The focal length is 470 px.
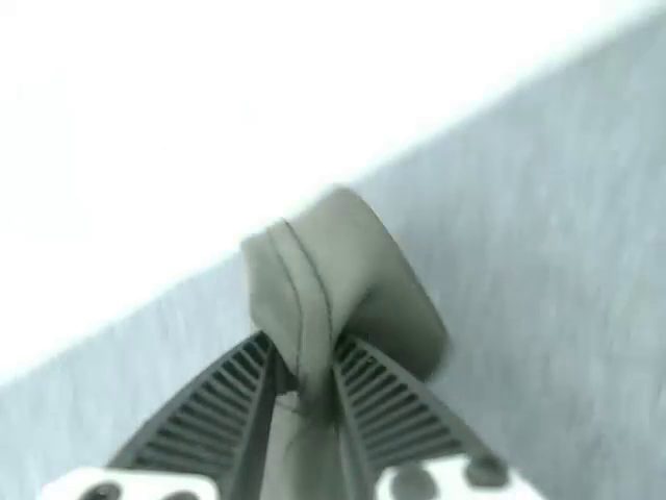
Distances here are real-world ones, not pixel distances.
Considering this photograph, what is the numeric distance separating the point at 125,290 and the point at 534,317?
41.7 cm

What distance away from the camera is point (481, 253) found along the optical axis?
1.409 ft

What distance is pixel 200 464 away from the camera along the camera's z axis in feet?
0.269

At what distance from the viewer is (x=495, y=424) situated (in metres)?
0.352

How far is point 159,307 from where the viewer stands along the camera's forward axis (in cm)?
51.1

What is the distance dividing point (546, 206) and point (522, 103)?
0.447 feet

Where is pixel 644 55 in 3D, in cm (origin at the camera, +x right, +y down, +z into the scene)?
(32.3, -20.2, 48.2)

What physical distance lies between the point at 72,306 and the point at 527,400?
1.513 feet

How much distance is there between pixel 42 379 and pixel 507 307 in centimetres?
48.4

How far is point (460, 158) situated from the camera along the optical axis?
1.610 ft

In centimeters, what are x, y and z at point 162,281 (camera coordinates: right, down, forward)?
(-18.1, 3.2, 50.6)

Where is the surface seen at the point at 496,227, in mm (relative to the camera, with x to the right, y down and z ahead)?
(154, -23, 438)

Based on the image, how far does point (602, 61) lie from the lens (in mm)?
500

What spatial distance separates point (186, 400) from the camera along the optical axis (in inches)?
3.77

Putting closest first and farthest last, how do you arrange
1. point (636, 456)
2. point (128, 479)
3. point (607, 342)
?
point (128, 479), point (636, 456), point (607, 342)

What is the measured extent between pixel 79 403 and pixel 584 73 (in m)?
0.625

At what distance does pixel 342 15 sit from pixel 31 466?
19.67 inches

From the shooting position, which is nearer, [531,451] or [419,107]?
[531,451]

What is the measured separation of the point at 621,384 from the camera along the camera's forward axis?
0.341 m

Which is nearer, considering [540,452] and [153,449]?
[153,449]

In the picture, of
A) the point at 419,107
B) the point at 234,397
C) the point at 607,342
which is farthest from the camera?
the point at 419,107

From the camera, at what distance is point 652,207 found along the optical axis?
0.403 metres

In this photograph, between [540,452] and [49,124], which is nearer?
[540,452]
